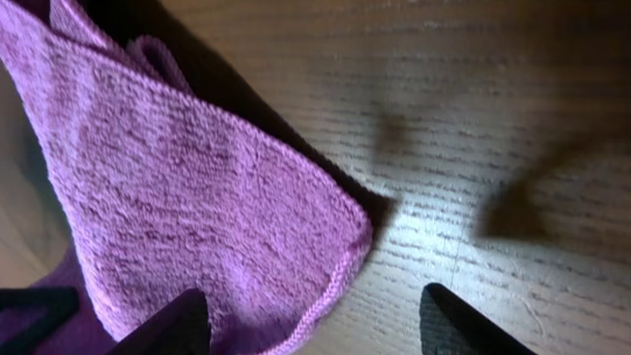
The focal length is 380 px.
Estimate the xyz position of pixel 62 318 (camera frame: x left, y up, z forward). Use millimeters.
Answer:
(154, -86, 225)

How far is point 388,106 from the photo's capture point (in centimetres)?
10.5

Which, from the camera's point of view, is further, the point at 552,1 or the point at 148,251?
the point at 148,251

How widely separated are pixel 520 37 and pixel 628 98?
24 millimetres

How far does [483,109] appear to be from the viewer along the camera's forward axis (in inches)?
3.61

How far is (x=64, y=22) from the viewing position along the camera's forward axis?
0.439ft

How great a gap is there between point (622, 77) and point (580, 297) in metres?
0.054

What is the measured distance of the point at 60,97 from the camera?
0.462 ft

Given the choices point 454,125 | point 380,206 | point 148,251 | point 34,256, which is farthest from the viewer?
point 34,256

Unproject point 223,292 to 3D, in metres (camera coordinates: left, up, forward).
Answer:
(0.042, -0.052, 0.172)

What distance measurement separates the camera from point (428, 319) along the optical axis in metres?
0.079

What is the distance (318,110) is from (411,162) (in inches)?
1.29

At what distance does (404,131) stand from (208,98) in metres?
0.079

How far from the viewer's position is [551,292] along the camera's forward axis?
0.324 ft

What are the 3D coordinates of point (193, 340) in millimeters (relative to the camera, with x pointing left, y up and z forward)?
(29, -38, 88)

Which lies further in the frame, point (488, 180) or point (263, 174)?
point (263, 174)

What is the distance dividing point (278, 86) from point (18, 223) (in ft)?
1.257

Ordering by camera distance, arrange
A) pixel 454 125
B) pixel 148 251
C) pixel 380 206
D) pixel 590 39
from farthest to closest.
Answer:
pixel 148 251 → pixel 380 206 → pixel 454 125 → pixel 590 39

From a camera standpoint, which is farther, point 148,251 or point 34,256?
point 34,256

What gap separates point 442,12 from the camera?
0.292 feet

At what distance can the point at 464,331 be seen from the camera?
0.230ft

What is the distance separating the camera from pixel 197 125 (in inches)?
5.06
